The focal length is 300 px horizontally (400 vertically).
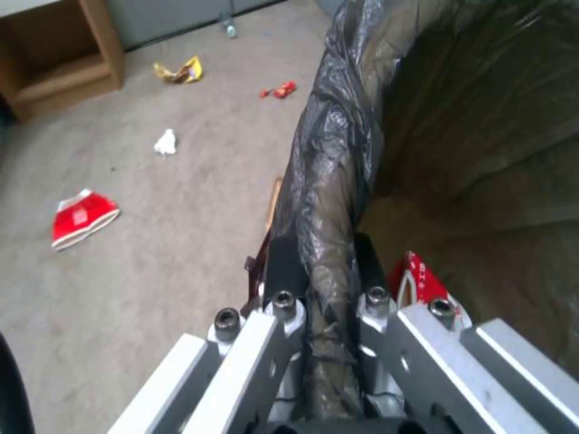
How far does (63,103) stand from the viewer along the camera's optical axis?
48.22 inches

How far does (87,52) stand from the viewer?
1368mm

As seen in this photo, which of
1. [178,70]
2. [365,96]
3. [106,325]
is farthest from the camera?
[178,70]

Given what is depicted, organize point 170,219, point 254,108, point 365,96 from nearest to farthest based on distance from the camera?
point 365,96, point 170,219, point 254,108

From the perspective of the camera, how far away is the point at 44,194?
0.903 meters

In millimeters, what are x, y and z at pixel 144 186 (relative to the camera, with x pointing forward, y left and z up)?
(853, 416, 74)

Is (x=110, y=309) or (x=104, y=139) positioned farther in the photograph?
(x=104, y=139)

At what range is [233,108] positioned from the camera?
103.0 cm

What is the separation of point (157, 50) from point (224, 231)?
1.088m

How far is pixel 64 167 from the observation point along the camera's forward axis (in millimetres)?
971

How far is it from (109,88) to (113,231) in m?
0.736

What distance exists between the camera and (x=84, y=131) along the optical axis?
1.084 metres

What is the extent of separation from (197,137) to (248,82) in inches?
11.47

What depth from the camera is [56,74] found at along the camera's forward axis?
125.4 cm

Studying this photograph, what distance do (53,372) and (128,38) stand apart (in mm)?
1323

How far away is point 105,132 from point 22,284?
0.492m

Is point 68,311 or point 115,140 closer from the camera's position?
point 68,311

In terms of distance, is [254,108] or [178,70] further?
[178,70]

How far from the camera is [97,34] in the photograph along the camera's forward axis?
1124 millimetres

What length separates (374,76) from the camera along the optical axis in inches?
5.24

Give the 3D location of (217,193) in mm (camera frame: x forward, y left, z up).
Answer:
(791, 188, 55)

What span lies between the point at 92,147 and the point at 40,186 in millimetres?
176

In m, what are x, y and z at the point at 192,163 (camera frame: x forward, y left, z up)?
(0.883, 0.287, 0.129)
